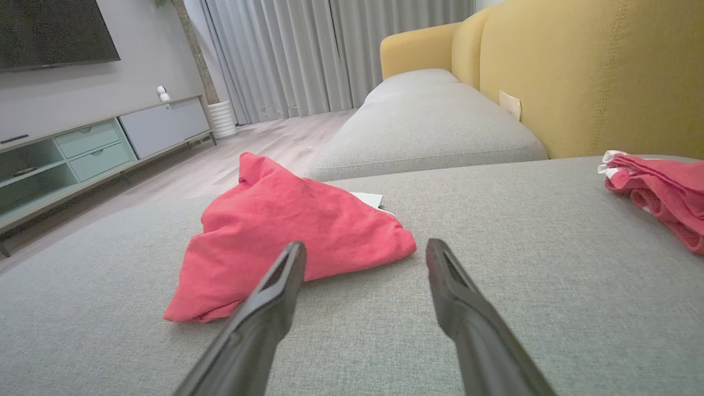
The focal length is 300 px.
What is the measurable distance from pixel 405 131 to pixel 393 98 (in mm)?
578

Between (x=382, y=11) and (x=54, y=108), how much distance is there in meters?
3.117

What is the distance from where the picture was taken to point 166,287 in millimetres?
293

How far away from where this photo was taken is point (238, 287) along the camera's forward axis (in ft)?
0.732

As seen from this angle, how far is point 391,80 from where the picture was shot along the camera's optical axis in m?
2.246

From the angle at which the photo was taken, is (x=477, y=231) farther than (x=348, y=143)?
No

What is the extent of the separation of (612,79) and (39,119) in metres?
3.003

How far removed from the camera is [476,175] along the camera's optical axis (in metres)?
0.413

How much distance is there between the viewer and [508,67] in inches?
39.08

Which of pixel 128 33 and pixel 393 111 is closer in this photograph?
pixel 393 111

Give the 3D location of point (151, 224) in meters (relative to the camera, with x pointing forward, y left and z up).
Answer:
(0.458, 0.307, -0.041)

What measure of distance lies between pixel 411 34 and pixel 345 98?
4.327 feet

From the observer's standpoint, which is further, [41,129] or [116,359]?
[41,129]

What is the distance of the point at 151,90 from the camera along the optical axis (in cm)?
296.5

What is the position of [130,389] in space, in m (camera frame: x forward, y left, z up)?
(0.202, 0.161, -0.138)

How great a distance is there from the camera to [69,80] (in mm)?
2252

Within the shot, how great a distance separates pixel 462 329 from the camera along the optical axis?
7.4 cm

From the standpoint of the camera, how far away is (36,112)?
79.60 inches

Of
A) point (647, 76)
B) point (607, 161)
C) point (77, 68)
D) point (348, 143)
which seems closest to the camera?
point (607, 161)

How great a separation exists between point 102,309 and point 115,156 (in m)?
2.376

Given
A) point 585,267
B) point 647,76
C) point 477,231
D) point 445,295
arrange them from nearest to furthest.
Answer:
point 445,295
point 585,267
point 477,231
point 647,76

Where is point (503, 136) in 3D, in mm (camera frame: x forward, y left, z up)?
(664, -338, 137)

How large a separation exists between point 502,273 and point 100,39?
330.0 cm
